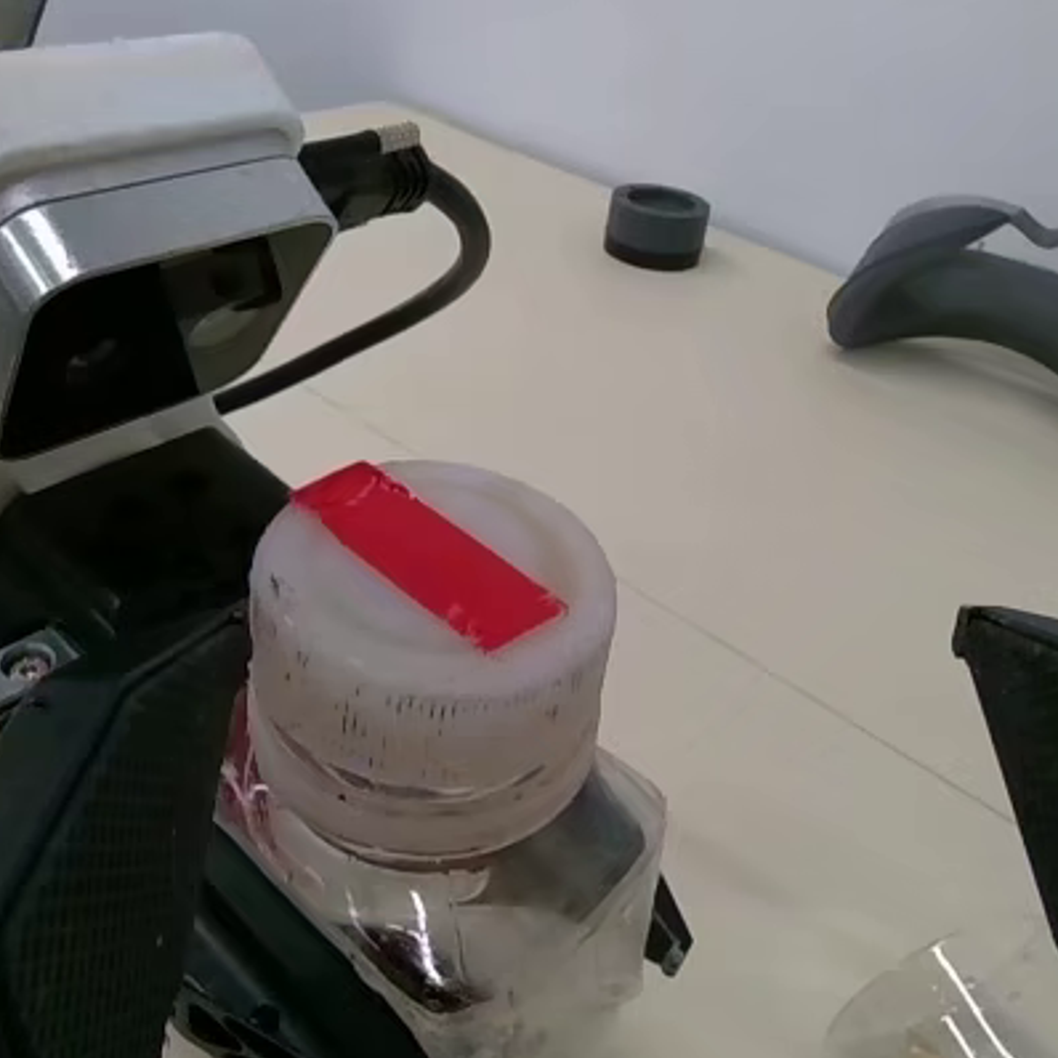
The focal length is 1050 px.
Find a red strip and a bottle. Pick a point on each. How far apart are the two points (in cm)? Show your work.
Red strip: pixel (445, 570), depth ≈ 11.5 cm
Bottle: pixel (421, 785), depth ≈ 10.7 cm
Difference across the image ≈ 2.2 cm
Depth difference = 11.5 − 10.7 = 0.8 cm
Distance = √(difference across the image² + depth difference²) = √(2.2² + 0.8²) = 2.3 cm
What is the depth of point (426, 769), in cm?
10.6
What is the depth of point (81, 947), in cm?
6.5
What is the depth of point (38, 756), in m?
0.069
